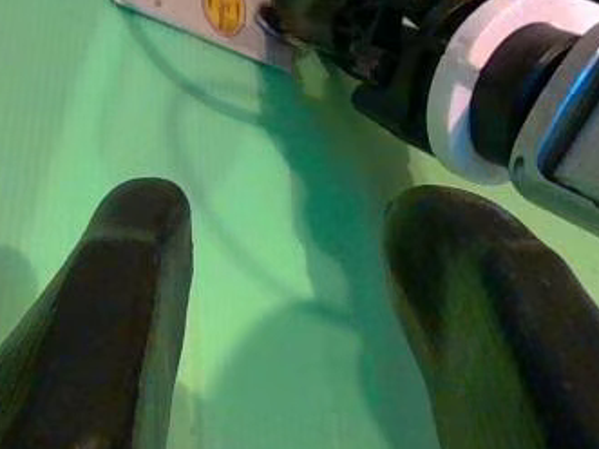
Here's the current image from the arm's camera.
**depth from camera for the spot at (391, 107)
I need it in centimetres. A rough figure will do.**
around 26 centimetres

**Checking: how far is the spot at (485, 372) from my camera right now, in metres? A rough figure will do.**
around 0.07 metres

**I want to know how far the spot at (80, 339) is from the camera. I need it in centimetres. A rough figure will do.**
around 6 centimetres

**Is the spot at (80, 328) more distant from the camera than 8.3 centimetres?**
nope

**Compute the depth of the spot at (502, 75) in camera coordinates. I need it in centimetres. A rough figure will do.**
around 22 centimetres

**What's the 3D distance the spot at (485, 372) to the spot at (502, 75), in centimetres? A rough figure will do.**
around 16 centimetres

